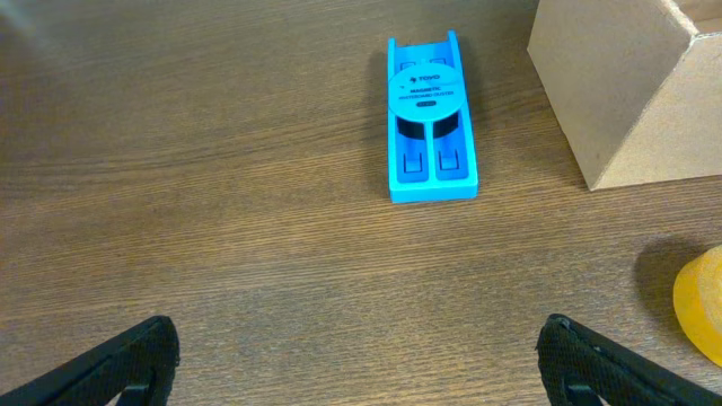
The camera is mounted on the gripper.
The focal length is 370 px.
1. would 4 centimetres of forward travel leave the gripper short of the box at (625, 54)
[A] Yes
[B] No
[A] Yes
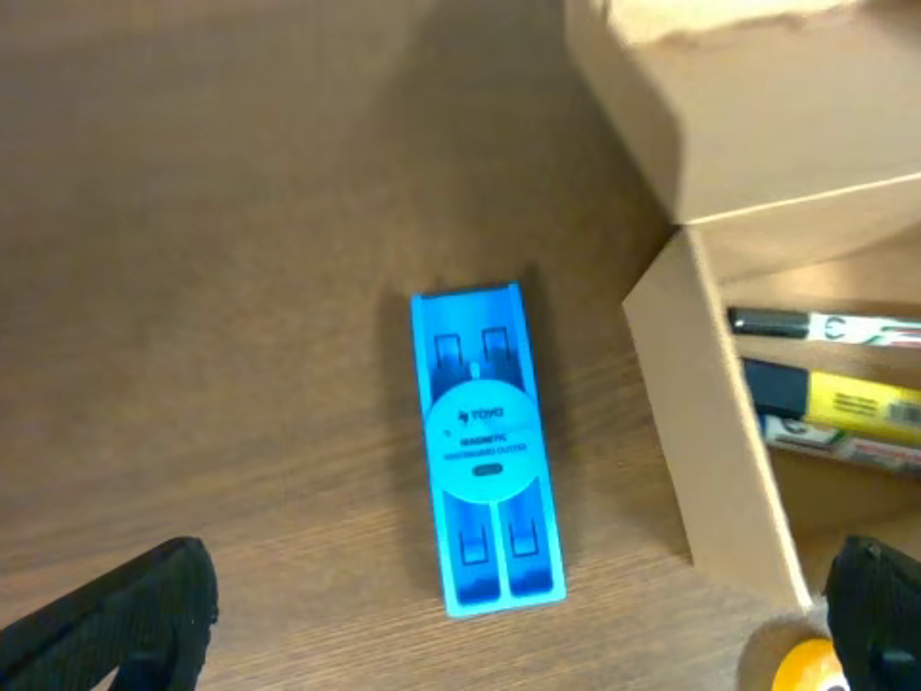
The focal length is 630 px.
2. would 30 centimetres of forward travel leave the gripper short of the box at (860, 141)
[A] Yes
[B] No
[B] No
